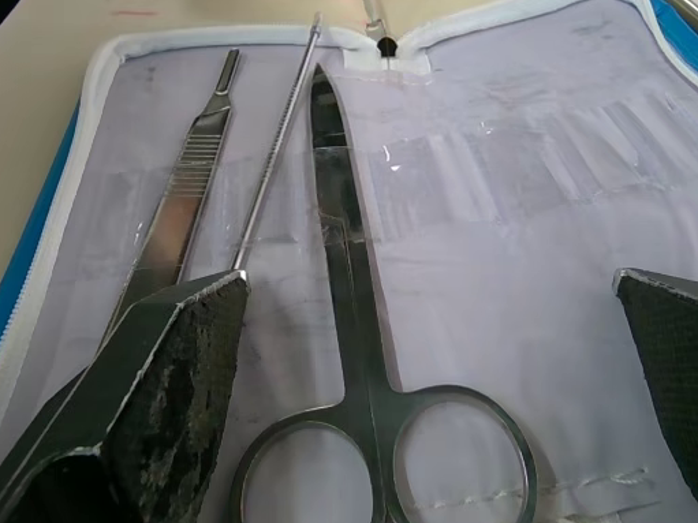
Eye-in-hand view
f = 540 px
how far away is the flat ridged handle at (191, 193) from the thin probe at (277, 142)
Measure in centimetres.
2.4 cm
What's the camera depth reading for the flat ridged handle at (191, 193)? Measure in centimetres.
12.3 cm
Compute the depth of the thin probe at (277, 142) in camera coordinates. Measure in centimetres.
13.1 cm
Compared with the spot at (527, 347), is the spot at (697, 135) closer to the camera?
nope
Tell me which of the spot at (521, 286) and the spot at (235, 88) is more distant from the lens.
the spot at (235, 88)
please estimate depth for the spot at (638, 175)
Measure in centimetres.
11.3 cm
Can you see whether the spot at (566, 180) or the spot at (142, 68) is farther from the camera?
the spot at (142, 68)
